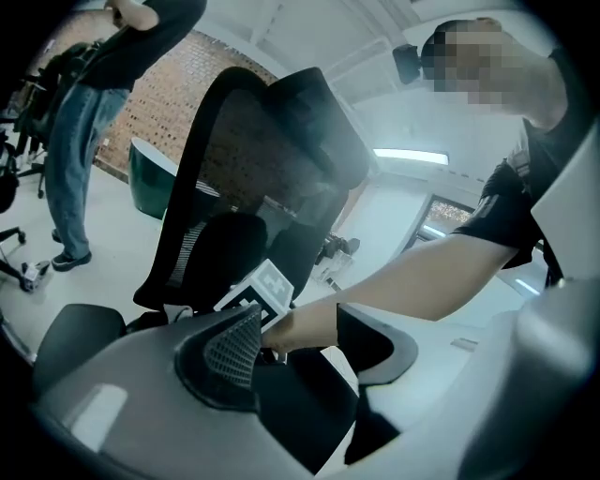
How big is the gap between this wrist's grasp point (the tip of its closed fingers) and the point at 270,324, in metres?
0.082

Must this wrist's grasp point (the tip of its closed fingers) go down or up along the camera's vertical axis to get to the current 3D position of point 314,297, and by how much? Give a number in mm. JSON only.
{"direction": "down", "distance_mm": 813}

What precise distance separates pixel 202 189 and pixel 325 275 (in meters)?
2.592

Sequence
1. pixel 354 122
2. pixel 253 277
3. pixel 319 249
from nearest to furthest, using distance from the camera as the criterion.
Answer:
1. pixel 253 277
2. pixel 319 249
3. pixel 354 122

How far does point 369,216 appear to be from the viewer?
2.763 metres

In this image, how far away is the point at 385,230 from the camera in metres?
2.423

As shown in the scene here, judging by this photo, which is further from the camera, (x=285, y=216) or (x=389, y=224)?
(x=389, y=224)

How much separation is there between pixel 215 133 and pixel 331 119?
27.6 cm

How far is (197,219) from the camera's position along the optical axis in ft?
0.751

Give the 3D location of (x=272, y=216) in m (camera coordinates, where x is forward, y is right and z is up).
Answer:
(0.334, -0.067, 0.055)

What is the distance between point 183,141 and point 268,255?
7.165 ft

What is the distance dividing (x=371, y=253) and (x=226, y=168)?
107.68 inches

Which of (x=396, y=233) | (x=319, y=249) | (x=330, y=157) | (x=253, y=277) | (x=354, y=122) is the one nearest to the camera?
(x=253, y=277)

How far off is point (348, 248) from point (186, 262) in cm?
244.3

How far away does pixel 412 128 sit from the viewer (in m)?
1.215

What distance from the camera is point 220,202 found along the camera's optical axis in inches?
9.77

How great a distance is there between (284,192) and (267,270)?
0.210 meters

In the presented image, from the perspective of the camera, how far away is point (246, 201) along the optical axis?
0.920 feet

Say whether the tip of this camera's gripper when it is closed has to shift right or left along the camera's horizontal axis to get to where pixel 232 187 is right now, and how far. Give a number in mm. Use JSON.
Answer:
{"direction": "left", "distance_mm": 140}

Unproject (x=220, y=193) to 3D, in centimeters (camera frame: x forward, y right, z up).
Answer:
(24.3, -15.2, 8.7)

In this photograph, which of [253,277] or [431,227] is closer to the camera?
[253,277]

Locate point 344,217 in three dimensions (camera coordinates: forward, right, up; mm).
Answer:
(3165, 1016, 489)

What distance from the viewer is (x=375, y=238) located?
8.295 feet

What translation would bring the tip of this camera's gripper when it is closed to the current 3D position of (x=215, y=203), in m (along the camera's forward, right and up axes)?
(0.132, -0.170, 0.120)

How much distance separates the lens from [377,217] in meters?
2.628

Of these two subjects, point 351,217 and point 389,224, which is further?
point 351,217

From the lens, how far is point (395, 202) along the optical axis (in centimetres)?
242.3
